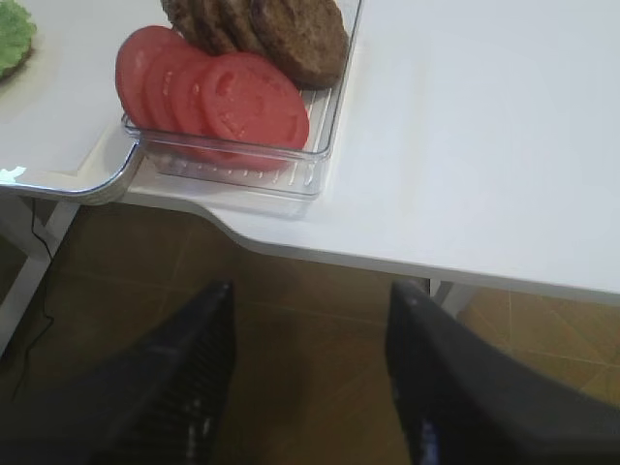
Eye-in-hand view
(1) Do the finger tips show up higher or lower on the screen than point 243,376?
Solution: higher
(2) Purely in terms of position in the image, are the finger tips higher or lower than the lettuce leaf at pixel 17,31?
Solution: lower
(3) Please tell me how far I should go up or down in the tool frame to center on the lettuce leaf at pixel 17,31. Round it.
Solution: 3 inches up
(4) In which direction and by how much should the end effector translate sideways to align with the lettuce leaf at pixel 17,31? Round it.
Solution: 9 inches left
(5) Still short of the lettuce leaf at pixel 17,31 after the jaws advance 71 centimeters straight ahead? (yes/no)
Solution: no
